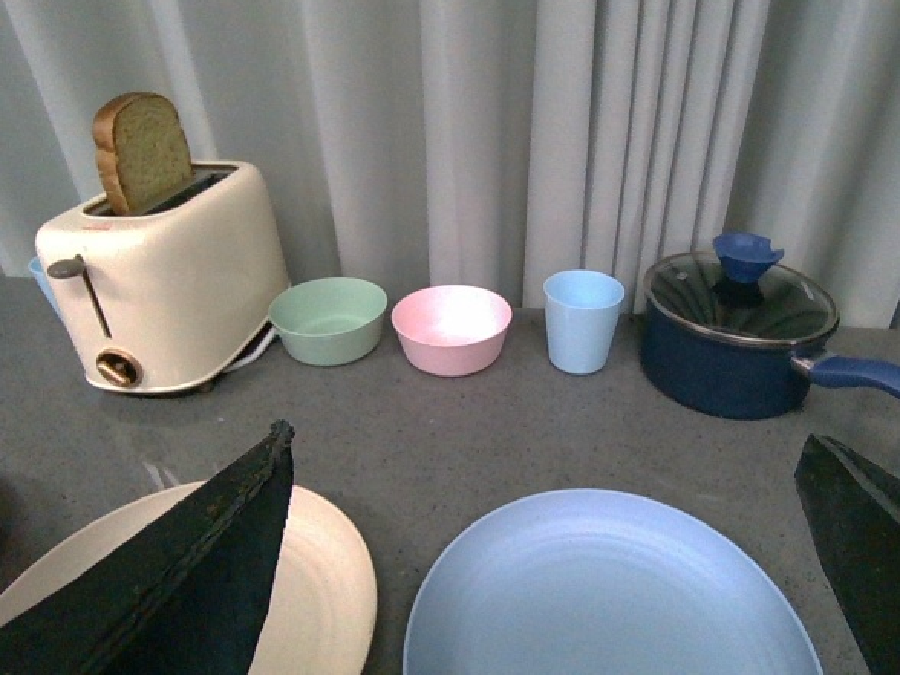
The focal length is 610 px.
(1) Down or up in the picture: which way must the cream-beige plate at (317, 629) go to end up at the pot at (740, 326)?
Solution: up
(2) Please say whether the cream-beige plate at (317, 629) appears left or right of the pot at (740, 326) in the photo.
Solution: left
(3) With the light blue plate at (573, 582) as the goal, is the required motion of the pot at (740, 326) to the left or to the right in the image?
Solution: left
